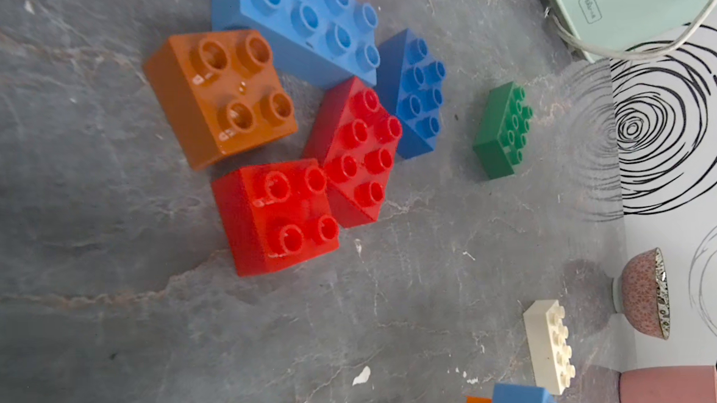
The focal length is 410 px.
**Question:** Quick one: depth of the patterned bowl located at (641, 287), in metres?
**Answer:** Estimated at 0.530m.

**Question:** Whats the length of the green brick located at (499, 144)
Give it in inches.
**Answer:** I'd guess 2.7in.

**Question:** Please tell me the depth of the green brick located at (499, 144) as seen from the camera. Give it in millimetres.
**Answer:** Estimated at 277mm.

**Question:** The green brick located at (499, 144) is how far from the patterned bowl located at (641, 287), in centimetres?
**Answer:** I'd say 36.8cm.

